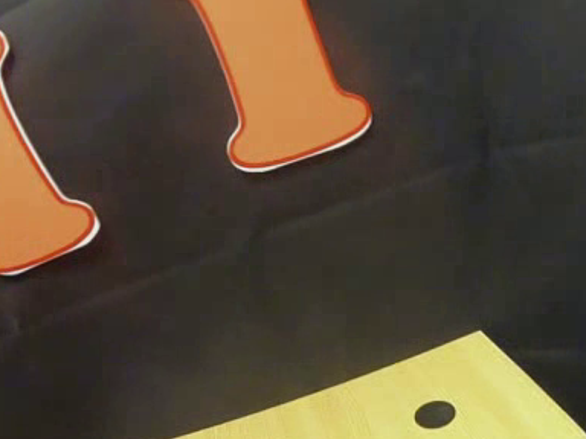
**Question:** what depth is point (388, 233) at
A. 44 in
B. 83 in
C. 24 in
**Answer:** C. 24 in

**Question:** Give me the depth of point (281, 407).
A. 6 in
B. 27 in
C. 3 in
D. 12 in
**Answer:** B. 27 in

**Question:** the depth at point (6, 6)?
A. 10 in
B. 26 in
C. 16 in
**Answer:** C. 16 in

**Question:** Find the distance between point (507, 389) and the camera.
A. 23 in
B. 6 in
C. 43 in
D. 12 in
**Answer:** A. 23 in

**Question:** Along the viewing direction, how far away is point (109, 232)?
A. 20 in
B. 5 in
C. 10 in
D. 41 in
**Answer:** A. 20 in

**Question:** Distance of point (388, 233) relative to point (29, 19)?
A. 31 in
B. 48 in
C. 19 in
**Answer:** C. 19 in

